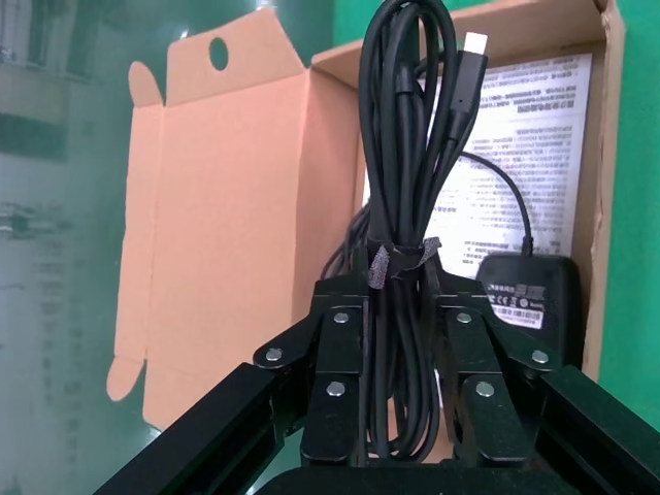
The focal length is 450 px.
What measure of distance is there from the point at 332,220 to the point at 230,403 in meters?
0.201

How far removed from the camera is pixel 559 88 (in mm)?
211

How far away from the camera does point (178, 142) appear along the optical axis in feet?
1.188

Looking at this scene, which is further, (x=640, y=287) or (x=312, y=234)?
(x=312, y=234)

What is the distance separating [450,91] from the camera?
13.5cm

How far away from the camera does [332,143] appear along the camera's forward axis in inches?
11.09

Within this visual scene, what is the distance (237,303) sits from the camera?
0.311 metres

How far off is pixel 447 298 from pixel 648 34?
0.163 metres

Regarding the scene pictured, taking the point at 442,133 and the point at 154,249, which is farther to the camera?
the point at 154,249

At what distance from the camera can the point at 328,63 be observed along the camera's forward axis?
262mm

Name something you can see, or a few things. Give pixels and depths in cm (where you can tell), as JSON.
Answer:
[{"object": "mouse", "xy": [528, 298], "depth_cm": 20.4}, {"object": "data cable", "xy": [408, 155]}]

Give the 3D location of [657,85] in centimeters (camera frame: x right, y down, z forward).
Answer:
(14.3, -7.1, 18.4)

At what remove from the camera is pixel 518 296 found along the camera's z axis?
0.208 meters

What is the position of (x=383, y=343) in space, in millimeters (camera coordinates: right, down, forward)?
(18, 33, 152)

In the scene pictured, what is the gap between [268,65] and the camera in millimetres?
290

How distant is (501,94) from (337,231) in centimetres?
12.6

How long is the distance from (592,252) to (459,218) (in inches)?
3.02

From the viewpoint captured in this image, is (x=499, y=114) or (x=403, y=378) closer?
(x=403, y=378)
